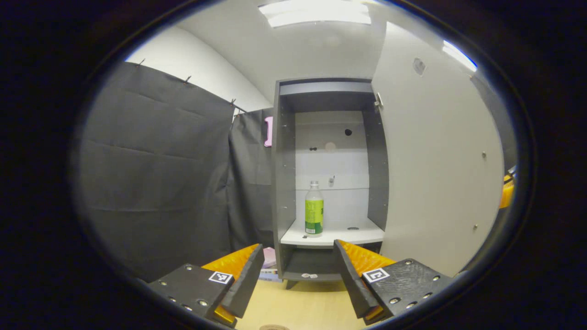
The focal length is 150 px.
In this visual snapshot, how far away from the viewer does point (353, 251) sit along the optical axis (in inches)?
4.03

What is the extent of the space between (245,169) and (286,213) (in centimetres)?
74.5

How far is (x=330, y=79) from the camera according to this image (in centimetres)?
45.6

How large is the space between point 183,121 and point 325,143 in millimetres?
998

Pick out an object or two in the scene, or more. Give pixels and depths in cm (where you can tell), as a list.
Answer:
- tall grey cabinet (284, 184): 53.5 cm
- green label (314, 209): 47.5 cm
- round brown coaster (271, 327)
- white shelf (332, 237): 44.1 cm

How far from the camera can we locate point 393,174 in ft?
1.159

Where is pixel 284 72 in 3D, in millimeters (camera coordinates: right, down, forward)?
(-143, -1821, 1994)

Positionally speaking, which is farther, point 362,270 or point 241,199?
point 241,199

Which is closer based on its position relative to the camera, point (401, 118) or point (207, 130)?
point (401, 118)

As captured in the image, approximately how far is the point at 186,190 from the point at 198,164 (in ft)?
0.802

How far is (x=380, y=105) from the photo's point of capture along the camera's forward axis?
0.385 m

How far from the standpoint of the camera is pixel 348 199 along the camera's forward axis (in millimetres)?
674

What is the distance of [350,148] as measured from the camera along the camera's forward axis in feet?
2.283

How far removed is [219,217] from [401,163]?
1208 millimetres

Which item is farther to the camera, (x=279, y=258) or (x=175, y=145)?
(x=175, y=145)

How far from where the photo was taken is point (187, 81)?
2.498ft

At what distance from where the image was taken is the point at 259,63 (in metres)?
1.726

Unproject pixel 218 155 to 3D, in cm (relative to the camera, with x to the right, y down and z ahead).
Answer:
(-63.0, -11.3, 111.5)
